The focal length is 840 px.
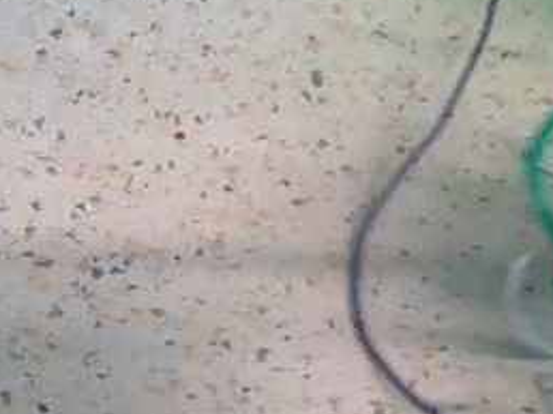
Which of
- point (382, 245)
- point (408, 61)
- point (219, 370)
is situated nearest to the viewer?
point (219, 370)

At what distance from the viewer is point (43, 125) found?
0.668ft

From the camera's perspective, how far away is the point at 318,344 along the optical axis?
0.637 feet

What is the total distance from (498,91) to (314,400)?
10.8cm

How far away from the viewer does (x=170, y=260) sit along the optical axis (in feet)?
0.643

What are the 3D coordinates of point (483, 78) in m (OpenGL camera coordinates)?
(0.060, 0.038, -0.240)

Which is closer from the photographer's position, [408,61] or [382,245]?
[382,245]

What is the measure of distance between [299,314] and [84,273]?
4.7cm

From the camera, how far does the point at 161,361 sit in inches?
7.30

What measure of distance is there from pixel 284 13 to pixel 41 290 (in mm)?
98

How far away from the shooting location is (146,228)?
198 millimetres

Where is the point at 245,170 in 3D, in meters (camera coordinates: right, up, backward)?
(-0.007, 0.009, -0.210)

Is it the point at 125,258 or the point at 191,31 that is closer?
the point at 125,258

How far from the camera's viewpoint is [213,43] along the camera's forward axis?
224 mm

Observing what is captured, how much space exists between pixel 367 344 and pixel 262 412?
0.030m

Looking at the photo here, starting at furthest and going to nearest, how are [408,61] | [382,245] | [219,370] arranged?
[408,61] → [382,245] → [219,370]

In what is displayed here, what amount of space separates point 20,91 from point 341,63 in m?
0.080

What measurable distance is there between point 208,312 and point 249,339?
11 millimetres

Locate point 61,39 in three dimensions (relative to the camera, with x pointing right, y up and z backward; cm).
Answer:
(-5.0, 4.0, -21.4)

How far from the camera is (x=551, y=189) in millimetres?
228

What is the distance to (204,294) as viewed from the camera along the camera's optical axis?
0.194 metres

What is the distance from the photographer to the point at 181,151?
0.208 m

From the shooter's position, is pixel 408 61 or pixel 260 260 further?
pixel 408 61
